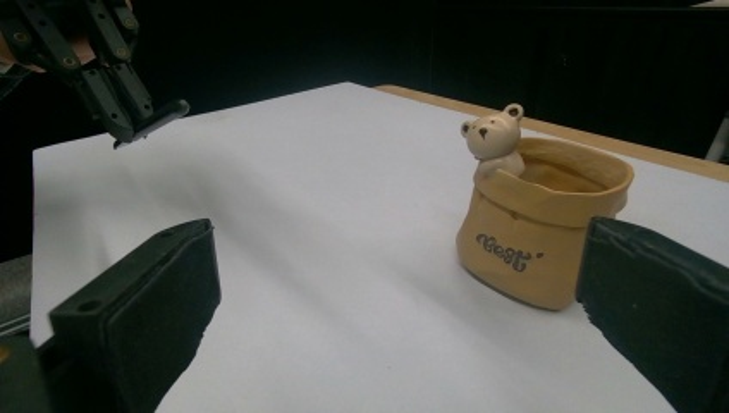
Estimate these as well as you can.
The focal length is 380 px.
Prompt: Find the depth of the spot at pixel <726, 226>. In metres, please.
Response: It's roughly 0.276 m from the lens.

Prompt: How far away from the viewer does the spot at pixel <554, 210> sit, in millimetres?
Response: Looks like 182 mm.

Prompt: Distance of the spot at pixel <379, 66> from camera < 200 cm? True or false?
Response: true

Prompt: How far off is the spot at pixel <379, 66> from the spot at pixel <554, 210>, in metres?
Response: Straight line: 1.305 m.

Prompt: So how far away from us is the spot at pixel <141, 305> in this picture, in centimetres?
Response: It's 6.1 cm away.

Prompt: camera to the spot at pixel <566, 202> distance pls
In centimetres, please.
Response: 17.8 cm, roughly.

